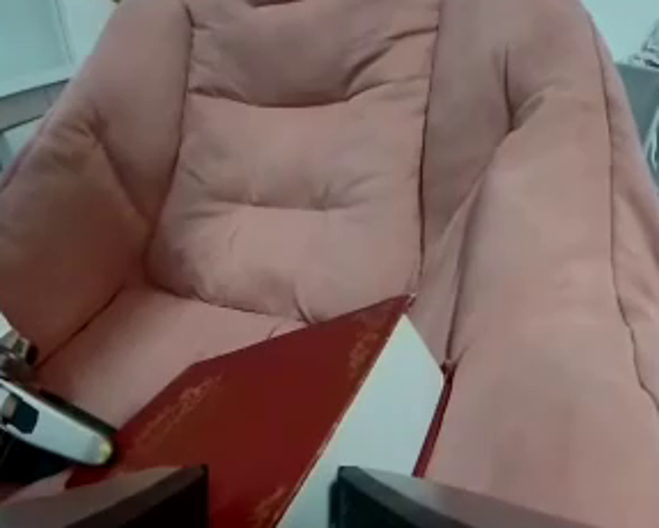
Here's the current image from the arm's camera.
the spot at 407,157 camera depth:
38.3 centimetres
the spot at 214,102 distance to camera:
46.5 centimetres
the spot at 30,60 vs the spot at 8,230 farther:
The spot at 30,60
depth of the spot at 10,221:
29.4 centimetres
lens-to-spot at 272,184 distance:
45.0 centimetres
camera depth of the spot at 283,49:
42.0 centimetres
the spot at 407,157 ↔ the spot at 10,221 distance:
45.2 centimetres
